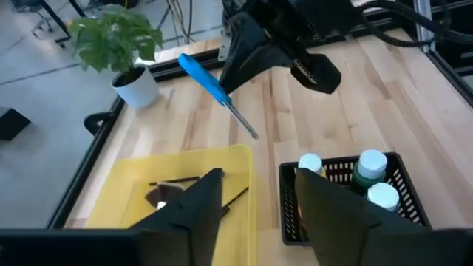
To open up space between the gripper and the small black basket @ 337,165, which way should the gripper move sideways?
left

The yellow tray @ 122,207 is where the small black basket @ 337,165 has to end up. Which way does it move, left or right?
left

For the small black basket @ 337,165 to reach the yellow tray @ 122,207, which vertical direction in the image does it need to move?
down

